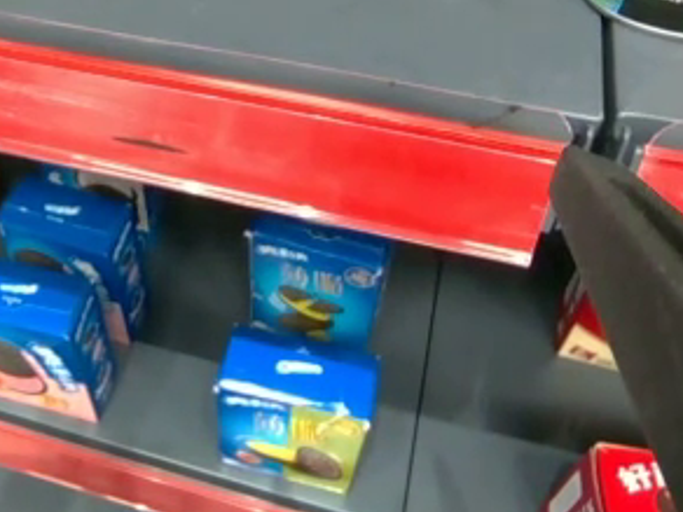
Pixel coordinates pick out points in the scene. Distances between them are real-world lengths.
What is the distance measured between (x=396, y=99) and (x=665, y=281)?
149mm

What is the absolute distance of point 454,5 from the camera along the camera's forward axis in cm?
26.3

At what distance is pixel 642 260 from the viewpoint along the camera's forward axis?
10.5 cm

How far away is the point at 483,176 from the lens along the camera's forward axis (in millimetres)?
240

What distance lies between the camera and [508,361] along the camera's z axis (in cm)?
67.2

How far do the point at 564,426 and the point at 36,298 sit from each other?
16.42 inches

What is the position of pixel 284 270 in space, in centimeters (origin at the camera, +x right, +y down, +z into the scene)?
(-4.4, 1.0, 57.8)

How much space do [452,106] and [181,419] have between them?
437mm

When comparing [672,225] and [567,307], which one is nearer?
[672,225]

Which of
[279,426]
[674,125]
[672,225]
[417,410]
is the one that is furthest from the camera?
[417,410]

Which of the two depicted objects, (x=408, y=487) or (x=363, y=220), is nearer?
(x=363, y=220)

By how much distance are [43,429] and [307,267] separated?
0.809 ft

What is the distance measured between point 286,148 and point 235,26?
46 mm

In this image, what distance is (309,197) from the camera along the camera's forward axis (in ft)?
0.829

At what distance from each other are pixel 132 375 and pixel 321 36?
17.31 inches

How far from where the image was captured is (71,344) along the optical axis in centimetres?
50.2

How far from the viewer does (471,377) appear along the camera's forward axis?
2.169 feet

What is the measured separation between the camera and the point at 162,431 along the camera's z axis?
1.958 feet

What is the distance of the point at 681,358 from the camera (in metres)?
0.099

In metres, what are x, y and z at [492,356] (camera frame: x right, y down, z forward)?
(0.121, 0.082, 0.673)

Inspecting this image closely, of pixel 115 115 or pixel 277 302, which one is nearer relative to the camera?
pixel 115 115

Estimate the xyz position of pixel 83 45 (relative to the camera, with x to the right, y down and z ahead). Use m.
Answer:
(-0.088, -0.072, 0.246)

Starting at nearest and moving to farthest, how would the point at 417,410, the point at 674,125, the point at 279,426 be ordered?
the point at 674,125, the point at 279,426, the point at 417,410
